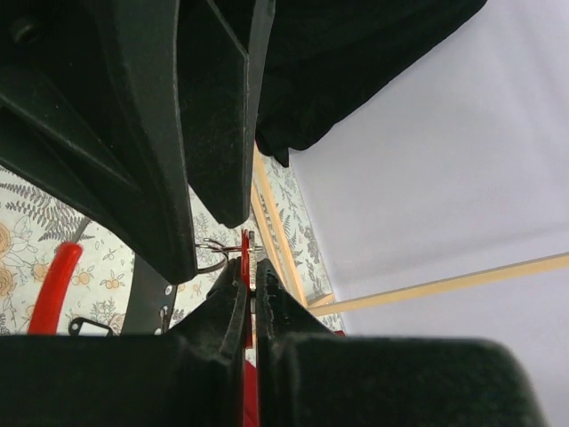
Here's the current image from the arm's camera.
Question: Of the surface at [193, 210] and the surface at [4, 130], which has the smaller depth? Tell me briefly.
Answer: Going with the surface at [4, 130].

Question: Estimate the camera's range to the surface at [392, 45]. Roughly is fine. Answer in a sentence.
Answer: The surface at [392, 45] sits about 65 cm away.

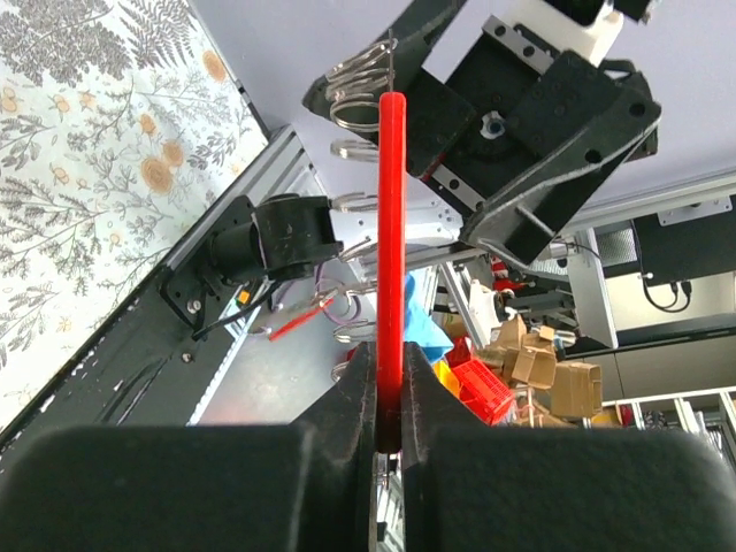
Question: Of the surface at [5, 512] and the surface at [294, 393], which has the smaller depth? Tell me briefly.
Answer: Going with the surface at [5, 512].

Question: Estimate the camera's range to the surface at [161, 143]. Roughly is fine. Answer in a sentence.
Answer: The surface at [161, 143] sits about 55 cm away.

